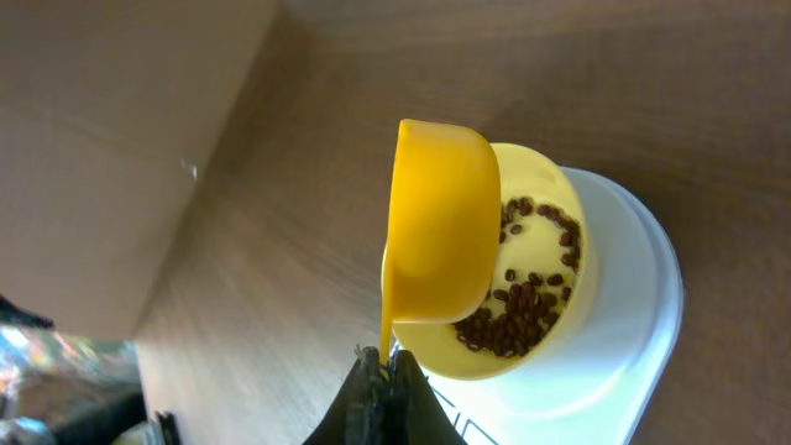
fingertip distance (the bowl at (543,267)) (metres) = 0.144
gripper lateral delta to the scoop at (441,235) (metres) = right by 0.013
the scoop at (441,235) along-axis offset from the gripper tips (metres) = 0.019
gripper line to the scoop at (441,235), vertical (wrist cam) (metres) = up by 0.026
